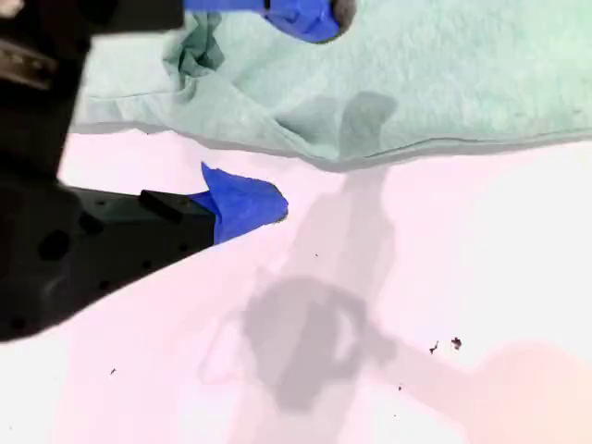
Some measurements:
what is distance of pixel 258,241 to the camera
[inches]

around 5.9 in

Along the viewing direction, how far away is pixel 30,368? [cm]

around 24.4 cm

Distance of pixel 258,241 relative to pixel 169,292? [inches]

around 2.3 in

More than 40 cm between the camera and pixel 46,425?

no

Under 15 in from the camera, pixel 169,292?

yes

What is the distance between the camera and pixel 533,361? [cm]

around 9.1 cm

